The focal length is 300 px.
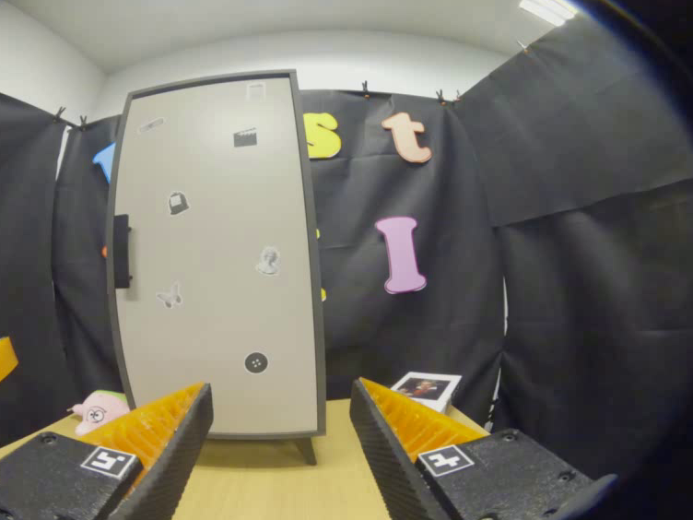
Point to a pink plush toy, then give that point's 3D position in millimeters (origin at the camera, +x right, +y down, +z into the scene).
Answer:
(99, 409), at (-642, 475, 494)

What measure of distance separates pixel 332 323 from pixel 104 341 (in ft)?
3.017

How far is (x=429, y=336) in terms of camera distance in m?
1.071

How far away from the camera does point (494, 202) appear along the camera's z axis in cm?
105.0

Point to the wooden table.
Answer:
[275, 504]

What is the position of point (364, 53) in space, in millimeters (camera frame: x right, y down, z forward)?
(178, -1191, 1182)

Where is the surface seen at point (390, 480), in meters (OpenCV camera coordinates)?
(0.023, 0.089, 0.079)

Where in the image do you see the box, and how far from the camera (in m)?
(426,388), 0.756 m

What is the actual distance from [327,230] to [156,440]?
0.984m

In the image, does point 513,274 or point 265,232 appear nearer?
point 265,232

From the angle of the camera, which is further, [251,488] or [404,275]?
[404,275]

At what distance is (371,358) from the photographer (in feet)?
3.387

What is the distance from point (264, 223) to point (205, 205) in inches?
4.44

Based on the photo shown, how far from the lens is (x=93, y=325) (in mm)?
830

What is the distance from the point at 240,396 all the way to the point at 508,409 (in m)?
1.208

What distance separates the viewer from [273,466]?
53.0cm

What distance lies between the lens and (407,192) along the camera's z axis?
1.081 m

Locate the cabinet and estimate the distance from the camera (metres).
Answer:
(217, 255), 0.467 metres

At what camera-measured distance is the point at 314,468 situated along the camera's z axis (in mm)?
528

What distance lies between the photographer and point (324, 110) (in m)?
1.069

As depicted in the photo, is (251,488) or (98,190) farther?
(98,190)
